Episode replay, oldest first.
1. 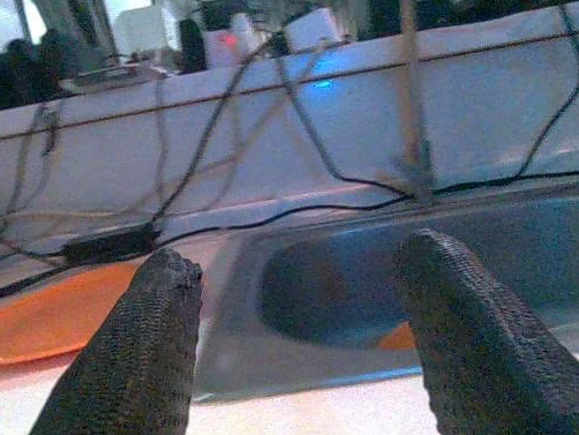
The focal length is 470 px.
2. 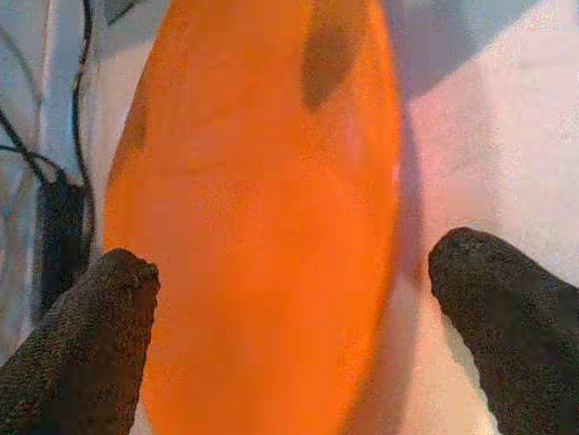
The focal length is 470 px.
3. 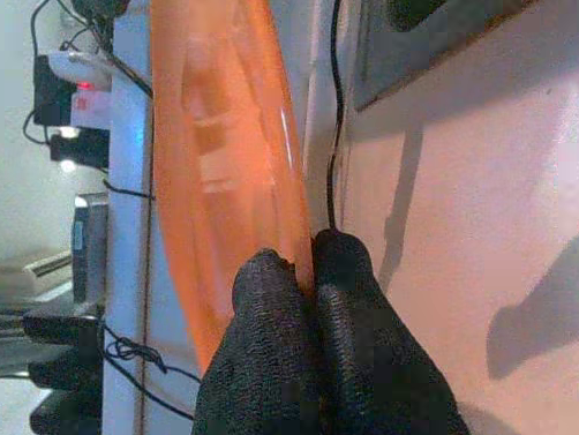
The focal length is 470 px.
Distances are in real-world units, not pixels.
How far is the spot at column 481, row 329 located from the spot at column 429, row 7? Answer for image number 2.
0.078 metres
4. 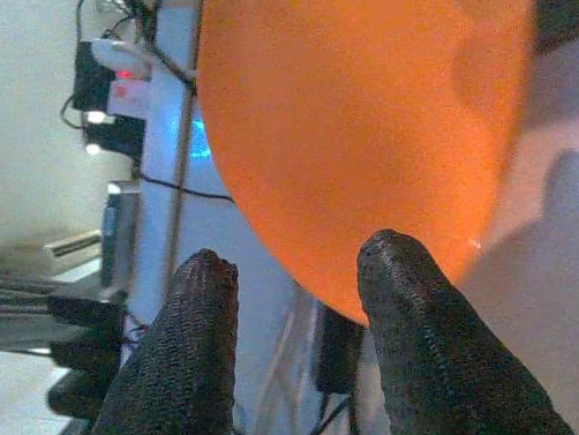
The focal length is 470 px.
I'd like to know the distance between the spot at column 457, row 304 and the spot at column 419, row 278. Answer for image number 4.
0.008 metres
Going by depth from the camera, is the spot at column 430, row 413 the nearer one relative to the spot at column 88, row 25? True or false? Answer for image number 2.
true
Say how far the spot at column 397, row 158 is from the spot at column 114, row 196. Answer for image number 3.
0.304 metres
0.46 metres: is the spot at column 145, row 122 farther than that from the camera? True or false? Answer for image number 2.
false
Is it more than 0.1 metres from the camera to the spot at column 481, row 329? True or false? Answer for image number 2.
false
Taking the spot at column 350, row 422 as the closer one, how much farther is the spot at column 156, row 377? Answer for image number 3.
0.437 metres
